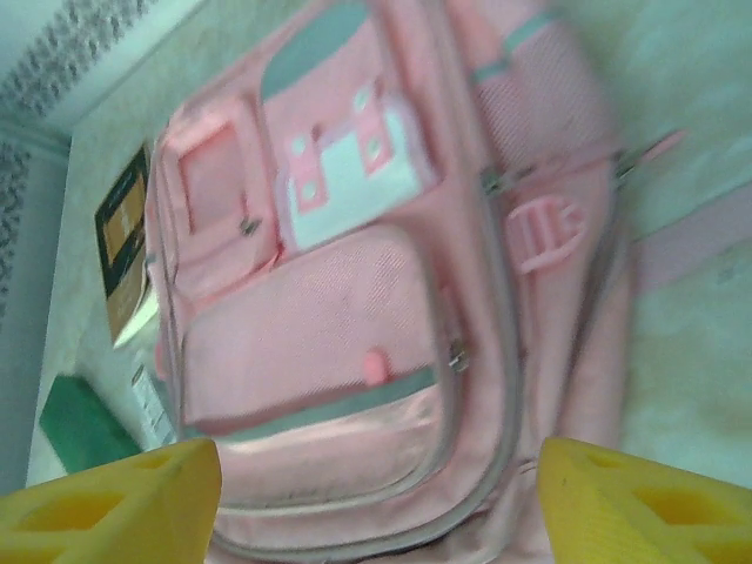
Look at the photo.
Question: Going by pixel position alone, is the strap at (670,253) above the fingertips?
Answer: Yes.

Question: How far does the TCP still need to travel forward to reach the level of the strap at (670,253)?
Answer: 14.5 cm.

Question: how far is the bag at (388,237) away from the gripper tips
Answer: 17.5 cm.

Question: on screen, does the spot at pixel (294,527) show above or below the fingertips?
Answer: Below.

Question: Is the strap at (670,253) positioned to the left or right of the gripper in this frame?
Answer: Right.

